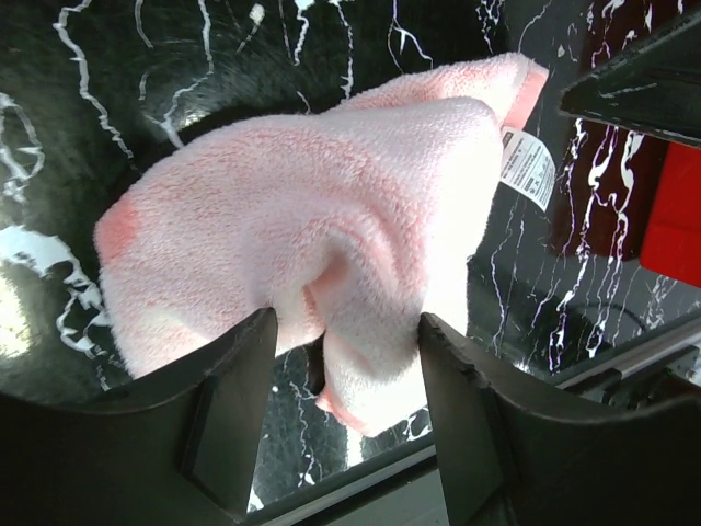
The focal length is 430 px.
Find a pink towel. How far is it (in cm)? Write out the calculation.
Pixel: (330, 186)
Opposite edges: (160, 161), (466, 261)
Apparent size = sqrt((466 - 160)^2 + (261 - 161)^2) = 322 px
Actual size ≈ 11.9 cm
Distance = focal length * actual size / apparent size = 430 * 11.9 / 322 = 15.9 cm
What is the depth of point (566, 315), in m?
0.360
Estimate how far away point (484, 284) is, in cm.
29.0
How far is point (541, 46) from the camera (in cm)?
24.6
